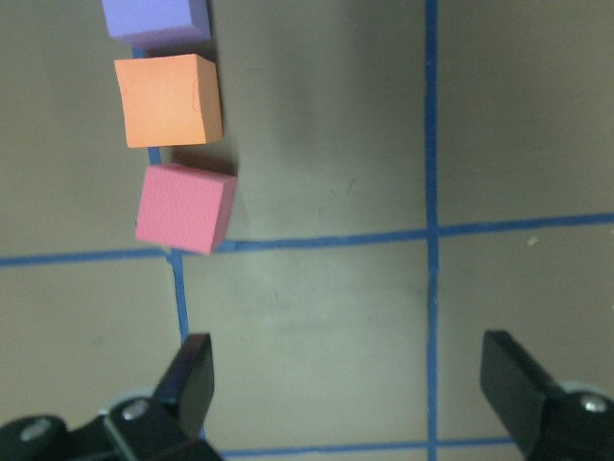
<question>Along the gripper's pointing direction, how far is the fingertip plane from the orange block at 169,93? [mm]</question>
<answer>Looking down the gripper's axis, the fingertips are behind the orange block at 169,93 by 182 millimeters.</answer>
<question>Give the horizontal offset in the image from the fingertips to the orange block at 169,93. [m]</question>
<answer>In the left-right direction, the orange block at 169,93 is displaced from the claw by 0.119 meters to the left.</answer>
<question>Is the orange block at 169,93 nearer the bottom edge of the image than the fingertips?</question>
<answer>No.</answer>
